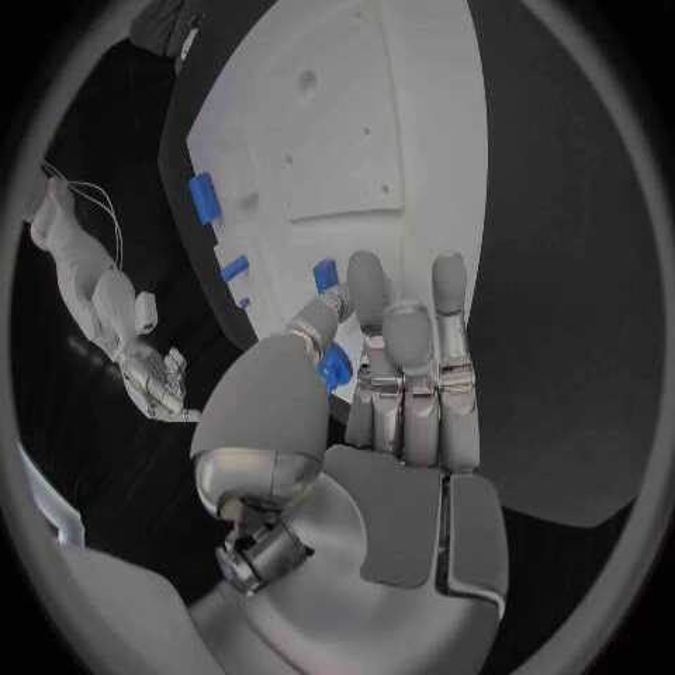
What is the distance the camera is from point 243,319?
1.314 ft

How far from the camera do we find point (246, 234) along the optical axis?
8.42 inches

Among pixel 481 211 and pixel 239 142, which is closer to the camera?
pixel 481 211

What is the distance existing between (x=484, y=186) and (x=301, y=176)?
0.126 metres

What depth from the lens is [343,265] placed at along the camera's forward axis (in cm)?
15.3

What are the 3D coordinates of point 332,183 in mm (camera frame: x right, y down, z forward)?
(-6, -86, 117)

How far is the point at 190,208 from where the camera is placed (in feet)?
0.965

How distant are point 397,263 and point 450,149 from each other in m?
0.069

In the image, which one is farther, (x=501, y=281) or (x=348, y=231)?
(x=348, y=231)

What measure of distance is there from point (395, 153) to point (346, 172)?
1.37 inches

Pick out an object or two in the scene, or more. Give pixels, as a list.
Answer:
- board [366,113]

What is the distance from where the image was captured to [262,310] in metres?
0.279

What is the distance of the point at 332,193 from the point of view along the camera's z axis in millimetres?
121

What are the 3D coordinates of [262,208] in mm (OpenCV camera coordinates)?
(-84, -109, 175)

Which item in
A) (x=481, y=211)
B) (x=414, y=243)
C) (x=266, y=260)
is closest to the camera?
(x=481, y=211)

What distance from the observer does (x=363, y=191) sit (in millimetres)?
109

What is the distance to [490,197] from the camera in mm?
73
